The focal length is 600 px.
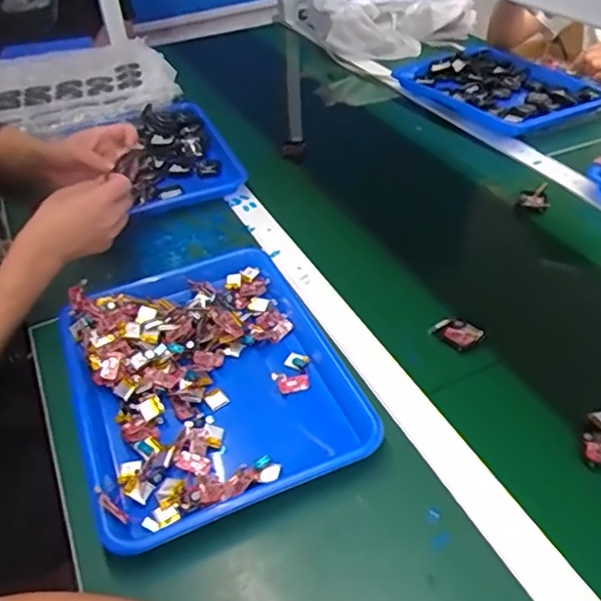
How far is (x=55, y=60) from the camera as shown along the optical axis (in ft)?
3.760

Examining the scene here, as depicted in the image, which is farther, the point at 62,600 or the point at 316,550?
the point at 316,550

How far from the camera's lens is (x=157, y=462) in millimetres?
516

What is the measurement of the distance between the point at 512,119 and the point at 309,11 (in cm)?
68.0

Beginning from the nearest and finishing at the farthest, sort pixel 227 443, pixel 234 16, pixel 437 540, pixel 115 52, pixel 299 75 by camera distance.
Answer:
pixel 437 540 → pixel 227 443 → pixel 115 52 → pixel 299 75 → pixel 234 16

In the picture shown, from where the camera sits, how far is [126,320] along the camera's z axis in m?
0.626

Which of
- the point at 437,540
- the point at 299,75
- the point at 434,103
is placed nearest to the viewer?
the point at 437,540

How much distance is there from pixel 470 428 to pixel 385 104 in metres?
1.059

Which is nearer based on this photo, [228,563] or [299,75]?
[228,563]

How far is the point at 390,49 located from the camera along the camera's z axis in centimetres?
122.4

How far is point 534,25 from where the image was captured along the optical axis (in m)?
1.155

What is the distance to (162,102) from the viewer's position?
1.037 m

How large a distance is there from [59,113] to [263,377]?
2.220 ft

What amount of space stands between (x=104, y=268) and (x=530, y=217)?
565 mm

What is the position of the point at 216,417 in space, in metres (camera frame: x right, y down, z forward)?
(-0.080, 0.111, 0.570)

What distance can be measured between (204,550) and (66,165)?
553mm

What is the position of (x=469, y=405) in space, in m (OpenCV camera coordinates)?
(0.166, 0.103, 0.586)

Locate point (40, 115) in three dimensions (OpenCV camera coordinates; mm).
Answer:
(-440, -313, 1012)

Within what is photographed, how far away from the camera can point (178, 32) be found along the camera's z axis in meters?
1.815

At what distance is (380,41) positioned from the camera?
4.215 feet

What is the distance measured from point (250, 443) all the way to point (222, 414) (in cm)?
4.5

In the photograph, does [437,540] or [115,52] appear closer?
[437,540]

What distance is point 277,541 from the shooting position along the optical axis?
0.478 metres
